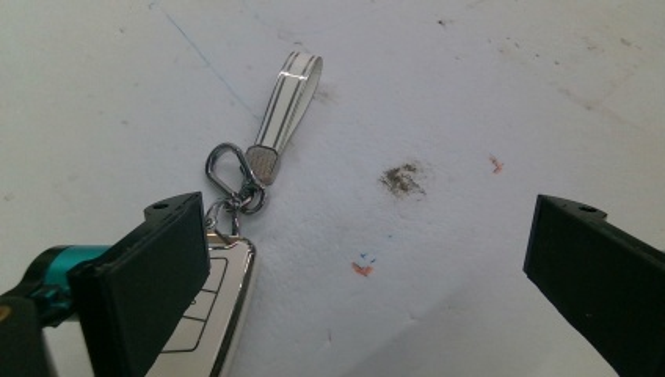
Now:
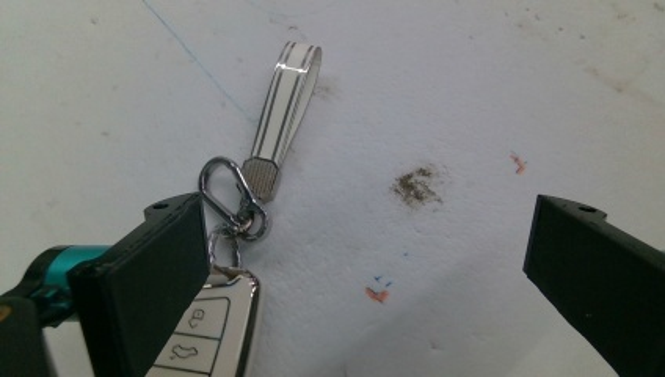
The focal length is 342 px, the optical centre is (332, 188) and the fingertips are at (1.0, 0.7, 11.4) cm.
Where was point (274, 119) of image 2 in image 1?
[276, 116]
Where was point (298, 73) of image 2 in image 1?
[299, 79]
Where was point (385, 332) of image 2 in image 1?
[367, 302]
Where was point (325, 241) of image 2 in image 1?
[317, 221]
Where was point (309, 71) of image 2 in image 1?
[309, 78]
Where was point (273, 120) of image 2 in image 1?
[275, 116]
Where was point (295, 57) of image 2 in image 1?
[297, 65]
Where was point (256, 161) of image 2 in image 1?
[259, 148]
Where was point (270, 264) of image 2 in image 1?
[265, 239]
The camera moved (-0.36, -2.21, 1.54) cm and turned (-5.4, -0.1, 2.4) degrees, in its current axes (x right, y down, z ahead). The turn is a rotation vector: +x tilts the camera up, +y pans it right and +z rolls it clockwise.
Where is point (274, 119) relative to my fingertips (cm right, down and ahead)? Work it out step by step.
In image 1: (276, 116)
Lens distortion: small
Without the rotation = (276, 116) rotated by (5.4, 0.1, -2.4) degrees = (272, 84)
Disparity in y = 84 - 119 = -35 px
Pixels from centre = 84 - 188 = -104 px
Depth = (focal length × move down - pixels from centre × move ahead) / disparity = (342 × (-2.21) - (-104) × 1.54) / (-35) = (-755.82 - (-160.16)) / (-35) = -595.66 / (-35) = 17.0 cm
Right of the camera = (x - centre x) × depth / focal length = (274 - 332) × 17.0 / 342 = -2.9 cm
Down from the camera = (y - centre y) × depth / focal length = (119 - 188) × 17.0 / 342 = -3.4 cm
From the fingertips = (right, down, depth) - fingertips = (-2.9, -3.4, 17.0) - (1.0, 0.7, 11.4) = (-3.9, -4.1, 5.6) cm
Between the fingers? no
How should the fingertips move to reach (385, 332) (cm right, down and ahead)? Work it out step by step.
In image 1: (367, 302)
Lens distortion: small
Without the rotation = (367, 302) rotated by (5.4, 0.1, -2.4) degrees = (371, 266)
Disparity in y = 266 - 332 = -66 px
Pixels from centre = 266 - 188 = 78 px
Depth = (focal length × move down - pixels from centre × move ahead) / disparity = (342 × (-2.21) - 78 × 1.54) / (-66) = (-755.82 - 120.12) / (-66) = -875.94 / (-66) = 13.3 cm
Right of the camera = (x - centre x) × depth / focal length = (385 - 332) × 13.3 / 342 = 2.1 cm
Down from the camera = (y - centre y) × depth / focal length = (332 - 188) × 13.3 / 342 = 5.6 cm
From the fingertips = (right, down, depth) - fingertips = (2.1, 5.6, 13.3) - (1.0, 0.7, 11.4) = (1.1, 4.9, 1.9) cm
Between the fingers? no
